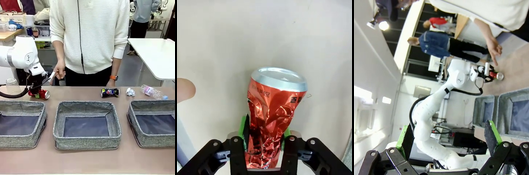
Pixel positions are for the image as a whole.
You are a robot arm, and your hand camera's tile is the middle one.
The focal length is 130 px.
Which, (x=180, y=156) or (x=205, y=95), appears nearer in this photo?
(x=205, y=95)

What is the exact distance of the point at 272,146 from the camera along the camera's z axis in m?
0.117

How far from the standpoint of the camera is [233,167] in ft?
0.252

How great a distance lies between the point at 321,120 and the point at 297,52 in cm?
10.0

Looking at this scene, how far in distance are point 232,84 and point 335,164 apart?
0.129m

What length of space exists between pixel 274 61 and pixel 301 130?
0.338 ft

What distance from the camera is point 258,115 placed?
4.36 inches

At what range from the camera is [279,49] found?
5.29 inches

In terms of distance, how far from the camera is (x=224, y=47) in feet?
0.435

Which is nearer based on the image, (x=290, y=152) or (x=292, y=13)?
(x=290, y=152)

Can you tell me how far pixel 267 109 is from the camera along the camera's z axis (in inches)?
4.06

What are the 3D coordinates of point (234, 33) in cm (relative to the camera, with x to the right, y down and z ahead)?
(-3.1, -5.6, 12.7)

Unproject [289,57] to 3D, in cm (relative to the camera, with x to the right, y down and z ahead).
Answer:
(2.7, -3.2, 13.8)

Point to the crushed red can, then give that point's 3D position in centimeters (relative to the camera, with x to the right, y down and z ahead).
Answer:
(276, 104), at (0.9, 1.3, 10.1)

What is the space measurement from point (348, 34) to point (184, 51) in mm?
196

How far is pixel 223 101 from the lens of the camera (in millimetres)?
157

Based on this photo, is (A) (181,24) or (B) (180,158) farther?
(B) (180,158)

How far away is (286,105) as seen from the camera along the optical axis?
102 mm
